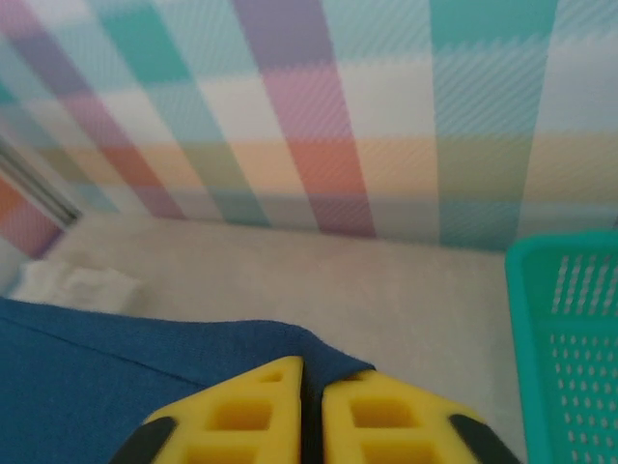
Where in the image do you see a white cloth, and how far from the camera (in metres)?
(71, 285), 0.610 metres

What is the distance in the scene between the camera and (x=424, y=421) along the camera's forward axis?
0.200ft

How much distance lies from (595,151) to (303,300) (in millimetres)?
352

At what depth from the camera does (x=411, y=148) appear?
407mm

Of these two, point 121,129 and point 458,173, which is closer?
point 458,173

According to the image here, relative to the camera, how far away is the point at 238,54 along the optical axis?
390 mm

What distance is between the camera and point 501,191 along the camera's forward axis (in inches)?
16.22

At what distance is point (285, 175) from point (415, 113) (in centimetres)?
19.6

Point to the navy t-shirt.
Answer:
(115,377)

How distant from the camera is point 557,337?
0.383 m

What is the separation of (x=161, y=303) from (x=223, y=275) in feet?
0.339

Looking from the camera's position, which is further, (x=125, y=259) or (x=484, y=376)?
(x=125, y=259)

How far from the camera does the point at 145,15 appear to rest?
1.279 ft

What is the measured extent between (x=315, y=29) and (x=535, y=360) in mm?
332

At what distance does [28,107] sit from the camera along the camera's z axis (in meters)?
0.588

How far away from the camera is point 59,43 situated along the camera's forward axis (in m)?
0.461

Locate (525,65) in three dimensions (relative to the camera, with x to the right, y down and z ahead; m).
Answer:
(0.181, -0.137, 0.307)

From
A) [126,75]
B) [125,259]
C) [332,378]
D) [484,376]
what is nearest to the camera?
[332,378]

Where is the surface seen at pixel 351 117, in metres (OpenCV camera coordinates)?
(0.050, -0.123, 0.403)
